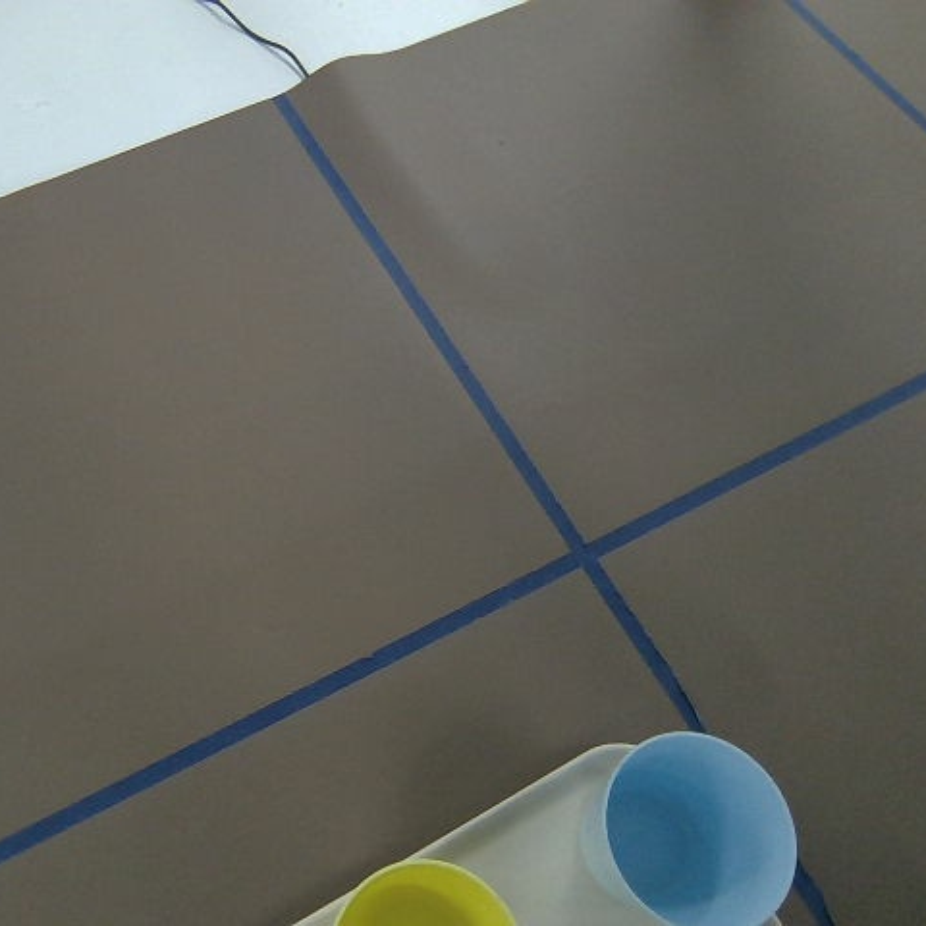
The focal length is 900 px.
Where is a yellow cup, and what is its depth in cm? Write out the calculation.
Pixel: (421, 892)
Opposite edges: (354, 892), (494, 892)
Span in the image = 494 - 354 = 140 px
Physical span ≈ 5.5 cm
Distance = focal length · physical span / span in the image = 900 · 5.5 / 140 = 35.4 cm
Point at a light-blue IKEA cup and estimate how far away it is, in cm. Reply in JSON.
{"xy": [687, 830], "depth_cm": 42.7}
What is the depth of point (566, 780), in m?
0.442
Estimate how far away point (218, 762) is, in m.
0.452
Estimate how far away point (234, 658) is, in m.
0.475
